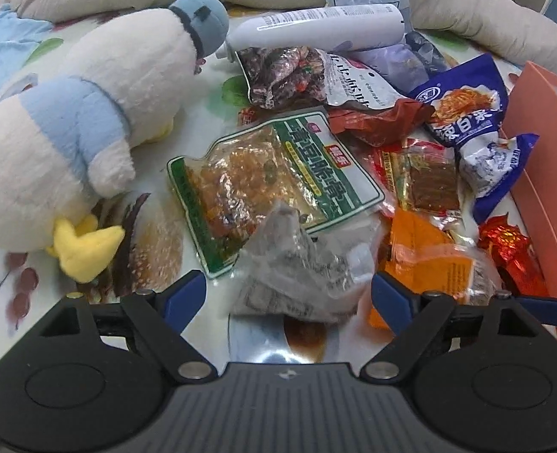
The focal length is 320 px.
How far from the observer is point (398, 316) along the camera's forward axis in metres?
0.108

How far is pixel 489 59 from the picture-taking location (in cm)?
24.8

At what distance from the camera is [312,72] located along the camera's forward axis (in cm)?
27.4

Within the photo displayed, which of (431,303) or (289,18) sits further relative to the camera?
(289,18)

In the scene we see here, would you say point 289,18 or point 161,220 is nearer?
point 161,220

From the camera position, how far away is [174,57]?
0.195m

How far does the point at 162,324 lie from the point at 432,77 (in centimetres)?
35.6

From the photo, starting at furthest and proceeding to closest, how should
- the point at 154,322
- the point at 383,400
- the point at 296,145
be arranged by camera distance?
the point at 296,145 → the point at 154,322 → the point at 383,400

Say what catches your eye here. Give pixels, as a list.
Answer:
- fruit-print cloth (14,275)
- crumpled clear packet (302,270)

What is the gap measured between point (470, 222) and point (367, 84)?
0.184 m

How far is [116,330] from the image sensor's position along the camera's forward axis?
0.087m

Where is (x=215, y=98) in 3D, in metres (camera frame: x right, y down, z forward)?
(-0.064, -0.127, 0.296)

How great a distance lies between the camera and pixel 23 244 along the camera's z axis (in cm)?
14.6

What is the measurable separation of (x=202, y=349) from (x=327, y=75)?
0.268 metres

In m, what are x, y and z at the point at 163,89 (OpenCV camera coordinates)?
(-0.081, -0.094, 0.196)

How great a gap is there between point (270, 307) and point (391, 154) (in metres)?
0.180

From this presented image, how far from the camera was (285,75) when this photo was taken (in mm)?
262

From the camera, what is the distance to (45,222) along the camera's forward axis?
14.3 cm
